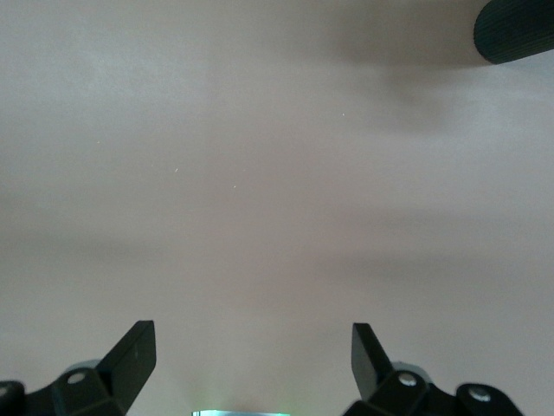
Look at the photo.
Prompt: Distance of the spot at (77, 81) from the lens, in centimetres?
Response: That's 51.3 centimetres.

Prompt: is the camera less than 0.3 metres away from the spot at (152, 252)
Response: No.

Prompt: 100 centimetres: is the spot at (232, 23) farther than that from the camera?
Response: No.

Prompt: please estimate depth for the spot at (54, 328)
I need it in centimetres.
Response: 60.6 centimetres from the camera.

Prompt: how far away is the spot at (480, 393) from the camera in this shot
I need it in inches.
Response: Maybe 3.7 inches.

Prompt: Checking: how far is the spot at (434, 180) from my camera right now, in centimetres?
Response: 55.7 centimetres.

